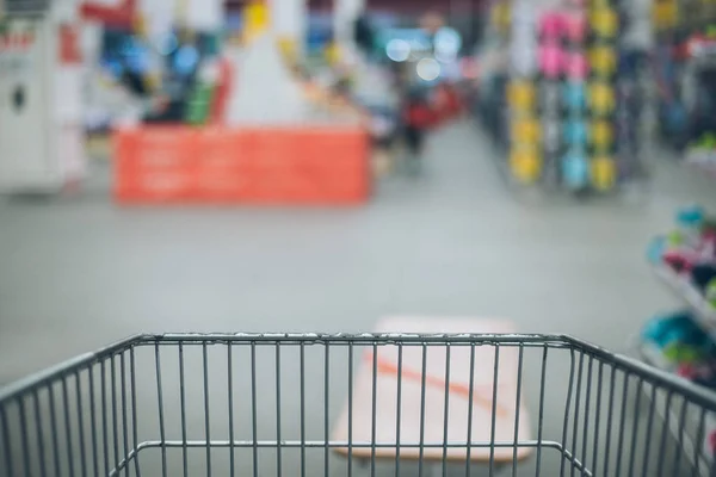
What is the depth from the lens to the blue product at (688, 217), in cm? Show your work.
Edge pixels: (676, 216), (704, 216)
Real size parallel to the image plane ≈ 15.4 cm
Apparent size = 704 − 676 = 28 px
Focal length ≈ 790 px
Depth = focal length × real size / apparent size = 790 × 15.4 / 28 = 434.5 cm
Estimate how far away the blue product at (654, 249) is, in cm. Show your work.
Edge pixels: (662, 235), (652, 263)
Real size parallel to the image plane ≈ 16.7 cm
Apparent size = √((662 − 652)² + (263 − 235)²) = 30 px
Depth = focal length × real size / apparent size = 790 × 16.7 / 30 = 439.8 cm
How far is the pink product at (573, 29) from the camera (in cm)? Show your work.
Edge pixels: (575, 14), (575, 41)
Real size parallel to the image plane ≈ 33.8 cm
Apparent size = 41 − 14 = 27 px
Depth = focal length × real size / apparent size = 790 × 33.8 / 27 = 989.0 cm
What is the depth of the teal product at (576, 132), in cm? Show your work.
Edge pixels: (575, 118), (575, 146)
Real size parallel to the image plane ≈ 34.2 cm
Apparent size = 146 − 118 = 28 px
Depth = focal length × real size / apparent size = 790 × 34.2 / 28 = 964.9 cm
